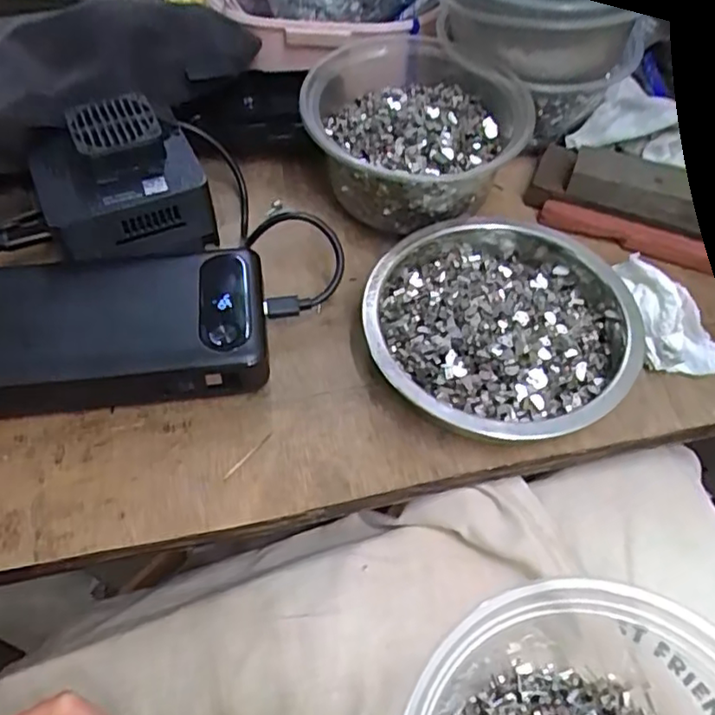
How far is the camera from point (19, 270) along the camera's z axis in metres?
0.305

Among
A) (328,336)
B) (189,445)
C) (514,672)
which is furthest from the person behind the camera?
(328,336)

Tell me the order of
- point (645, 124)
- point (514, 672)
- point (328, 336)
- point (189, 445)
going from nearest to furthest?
point (514, 672)
point (189, 445)
point (328, 336)
point (645, 124)

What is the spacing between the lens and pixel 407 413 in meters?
0.294

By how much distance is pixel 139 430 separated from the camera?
11.21 inches

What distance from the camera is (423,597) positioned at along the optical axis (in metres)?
0.277

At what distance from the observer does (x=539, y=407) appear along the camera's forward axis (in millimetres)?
271

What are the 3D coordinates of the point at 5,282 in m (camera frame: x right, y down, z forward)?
(-0.165, -0.035, 0.302)

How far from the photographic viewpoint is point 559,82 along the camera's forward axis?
345mm

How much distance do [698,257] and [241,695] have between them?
0.311 m

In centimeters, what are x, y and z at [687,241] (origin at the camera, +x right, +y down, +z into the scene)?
(17.7, -6.2, 34.6)

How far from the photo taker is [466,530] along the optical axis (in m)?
0.286

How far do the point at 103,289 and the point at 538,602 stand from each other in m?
0.230

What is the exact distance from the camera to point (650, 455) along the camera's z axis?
32.6 cm

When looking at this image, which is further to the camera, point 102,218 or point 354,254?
point 354,254

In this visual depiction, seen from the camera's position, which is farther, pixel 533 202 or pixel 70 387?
pixel 533 202

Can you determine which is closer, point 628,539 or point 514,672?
point 514,672

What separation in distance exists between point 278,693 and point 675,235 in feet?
0.973

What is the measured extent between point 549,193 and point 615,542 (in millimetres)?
186

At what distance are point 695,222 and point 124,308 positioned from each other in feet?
0.963

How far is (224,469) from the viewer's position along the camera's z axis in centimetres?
27.5

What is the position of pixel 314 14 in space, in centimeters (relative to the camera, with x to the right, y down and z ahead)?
(-2.5, -19.7, 37.0)

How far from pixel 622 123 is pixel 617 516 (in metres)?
0.214
